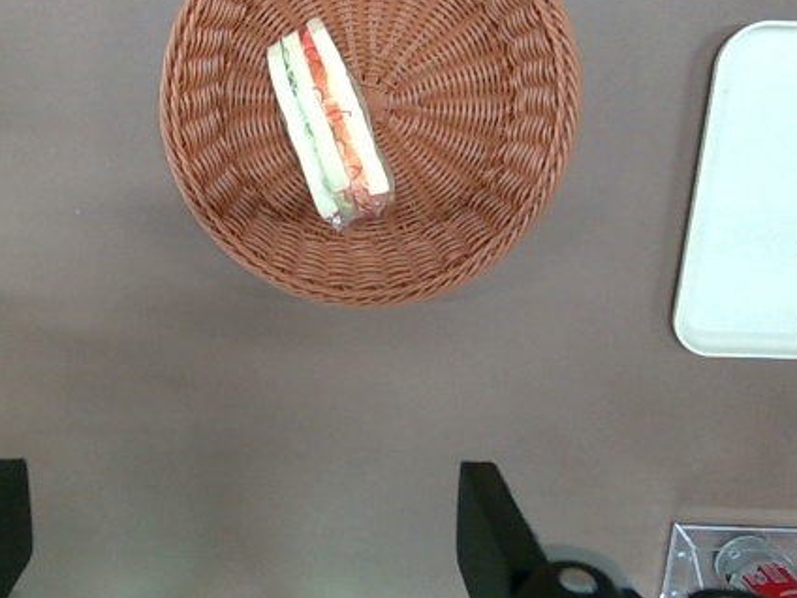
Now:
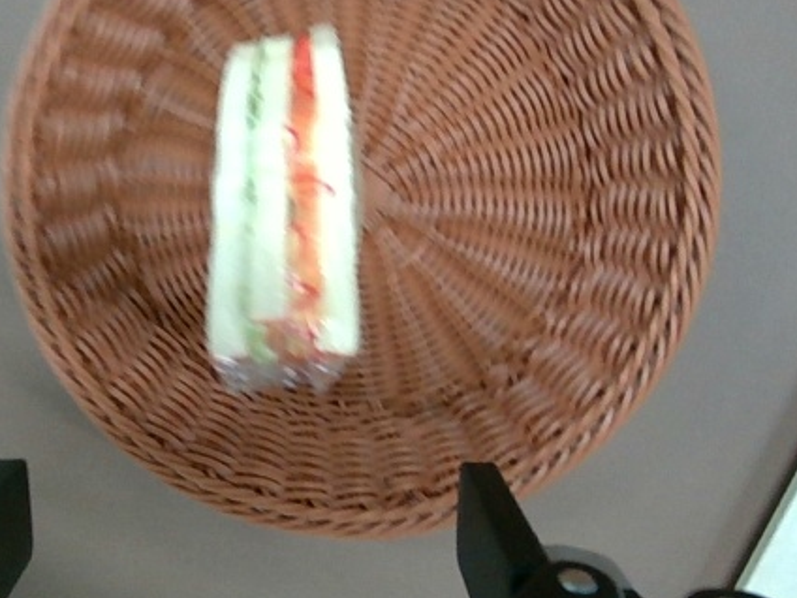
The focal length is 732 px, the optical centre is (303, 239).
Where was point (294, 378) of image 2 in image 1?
[364, 212]
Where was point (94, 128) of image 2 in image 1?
[208, 125]
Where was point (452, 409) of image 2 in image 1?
[469, 205]
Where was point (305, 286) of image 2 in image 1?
[354, 167]
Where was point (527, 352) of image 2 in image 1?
[501, 156]
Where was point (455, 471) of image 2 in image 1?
[479, 237]
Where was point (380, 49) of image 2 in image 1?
[349, 16]
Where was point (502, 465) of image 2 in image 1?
[504, 224]
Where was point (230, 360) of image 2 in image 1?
[331, 214]
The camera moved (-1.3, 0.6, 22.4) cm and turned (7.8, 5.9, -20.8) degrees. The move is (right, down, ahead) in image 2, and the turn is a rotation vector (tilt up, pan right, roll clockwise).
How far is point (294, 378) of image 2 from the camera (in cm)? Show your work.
Match in image 1: (364, 212)
Lens distortion: small
Corrected for the turn = (364, 212) rotated by (-7.8, -5.9, 20.8) degrees = (278, 320)
Disparity in y = 320 - 378 = -58 px
Pixels from centre = 320 - 239 = 81 px
Depth = (focal length * move down - pixels from centre * move ahead) / disparity = (732 * 0.6 - 81 * 22.4) / (-58) = (439.2 - 1814.4) / (-58) = -1375.2 / (-58) = 23.7 cm
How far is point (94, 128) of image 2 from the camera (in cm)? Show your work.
Match in image 1: (208, 125)
Lens distortion: small
Corrected for the turn = (208, 125) rotated by (-7.8, -5.9, 20.8) degrees = (163, 183)
Disparity in x = 163 - 94 = 69 px
Pixels from centre = 163 - 303 = -140 px
Depth = (focal length * move right - pixels from centre * move ahead) / disparity = (732 * (-1.3) - (-140) * 22.4) / 69 = (-951.6 - (-3136)) / 69 = 2184.4 / 69 = 31.7 cm
